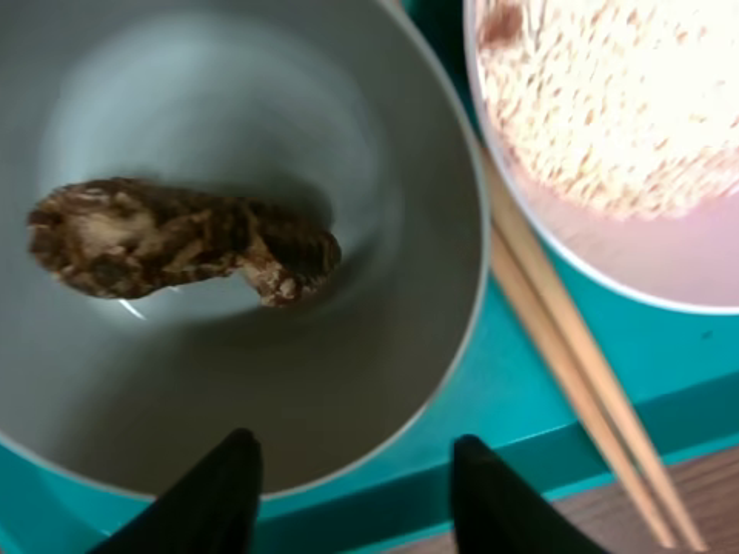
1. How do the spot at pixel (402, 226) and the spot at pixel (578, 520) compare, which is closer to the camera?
the spot at pixel (402, 226)
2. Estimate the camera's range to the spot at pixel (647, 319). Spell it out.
sixteen centimetres
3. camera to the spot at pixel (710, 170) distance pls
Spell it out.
thirteen centimetres
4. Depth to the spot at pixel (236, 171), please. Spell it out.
thirteen centimetres
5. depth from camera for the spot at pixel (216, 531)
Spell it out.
seven centimetres
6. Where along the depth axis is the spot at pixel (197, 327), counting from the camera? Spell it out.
fourteen centimetres
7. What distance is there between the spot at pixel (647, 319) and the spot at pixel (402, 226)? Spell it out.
nine centimetres
